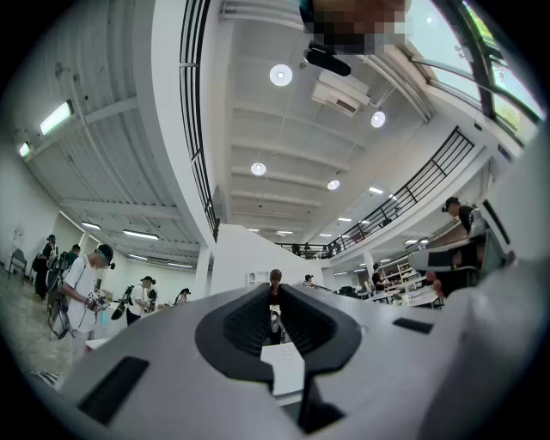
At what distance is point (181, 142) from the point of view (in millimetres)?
1397

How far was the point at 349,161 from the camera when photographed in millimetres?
5757

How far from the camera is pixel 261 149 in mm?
5289

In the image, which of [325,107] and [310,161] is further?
[310,161]

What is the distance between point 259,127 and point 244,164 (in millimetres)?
1961

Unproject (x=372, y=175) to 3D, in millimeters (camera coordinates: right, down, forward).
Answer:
(4548, -2054, 5012)

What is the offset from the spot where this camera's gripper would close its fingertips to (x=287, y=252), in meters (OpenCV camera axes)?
(0.513, 1.213, 4.886)

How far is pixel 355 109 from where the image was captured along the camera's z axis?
2.65m

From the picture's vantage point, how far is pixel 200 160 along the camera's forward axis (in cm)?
273.9

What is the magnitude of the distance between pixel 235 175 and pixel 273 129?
3048mm

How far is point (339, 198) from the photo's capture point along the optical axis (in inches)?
284.23

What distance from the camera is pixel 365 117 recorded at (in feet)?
12.04

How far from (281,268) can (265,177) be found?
4563mm

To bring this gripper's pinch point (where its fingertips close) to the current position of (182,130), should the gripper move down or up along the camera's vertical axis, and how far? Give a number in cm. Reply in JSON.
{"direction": "up", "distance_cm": 127.7}

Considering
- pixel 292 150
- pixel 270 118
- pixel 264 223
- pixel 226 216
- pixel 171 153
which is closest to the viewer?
pixel 171 153

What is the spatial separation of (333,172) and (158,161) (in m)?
7.20

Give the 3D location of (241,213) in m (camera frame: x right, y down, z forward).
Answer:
(-2.231, -0.449, 8.838)

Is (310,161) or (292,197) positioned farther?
(292,197)

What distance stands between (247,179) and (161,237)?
4816 mm

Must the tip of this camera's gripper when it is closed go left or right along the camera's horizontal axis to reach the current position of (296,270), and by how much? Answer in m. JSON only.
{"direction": "right", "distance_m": 0.858}

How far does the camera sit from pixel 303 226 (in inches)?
417.81

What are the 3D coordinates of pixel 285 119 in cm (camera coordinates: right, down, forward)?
(43.2, -377.3, 412.7)

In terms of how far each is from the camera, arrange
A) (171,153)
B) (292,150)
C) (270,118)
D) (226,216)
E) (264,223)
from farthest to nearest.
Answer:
(264,223) → (226,216) → (292,150) → (270,118) → (171,153)

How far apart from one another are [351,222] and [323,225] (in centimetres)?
256.2

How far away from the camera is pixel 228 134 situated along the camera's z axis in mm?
4077

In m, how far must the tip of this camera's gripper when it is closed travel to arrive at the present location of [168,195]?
2.74

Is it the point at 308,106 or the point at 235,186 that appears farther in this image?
the point at 235,186
